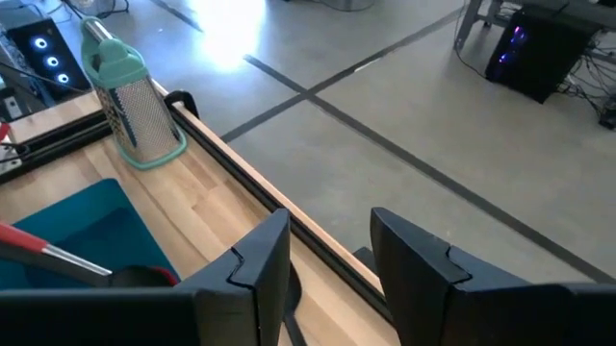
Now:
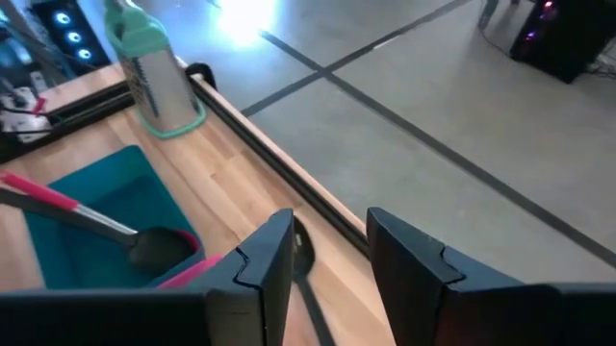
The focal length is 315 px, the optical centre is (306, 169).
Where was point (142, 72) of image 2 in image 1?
[120, 103]
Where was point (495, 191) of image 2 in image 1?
[479, 209]
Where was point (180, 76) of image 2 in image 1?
[159, 105]
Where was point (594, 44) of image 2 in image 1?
[562, 66]
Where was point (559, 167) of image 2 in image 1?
[538, 184]
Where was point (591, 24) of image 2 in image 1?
[557, 48]
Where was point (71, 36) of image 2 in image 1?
[49, 60]
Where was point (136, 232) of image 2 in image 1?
[110, 272]
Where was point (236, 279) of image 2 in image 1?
on the gripper
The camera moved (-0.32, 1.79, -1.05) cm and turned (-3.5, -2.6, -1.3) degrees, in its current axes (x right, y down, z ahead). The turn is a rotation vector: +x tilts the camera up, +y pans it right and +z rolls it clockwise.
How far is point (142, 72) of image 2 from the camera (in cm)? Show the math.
Same point in image 1: (120, 103)
Lens distortion: small
Without the rotation = (120, 103) rotated by (3.5, 2.6, 1.3) degrees = (138, 81)
Parallax in y = 81 − 72 = 9 px, too small to triangulate
Depth by eye ≈ 54.2 cm
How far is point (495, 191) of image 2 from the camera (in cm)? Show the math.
Same point in image 1: (479, 209)
Lens distortion: small
Without the rotation = (479, 209) rotated by (3.5, 2.6, 1.3) degrees = (496, 195)
Parallax in y = 195 − 191 = 4 px, too small to triangulate
Depth by eye ≈ 158.2 cm
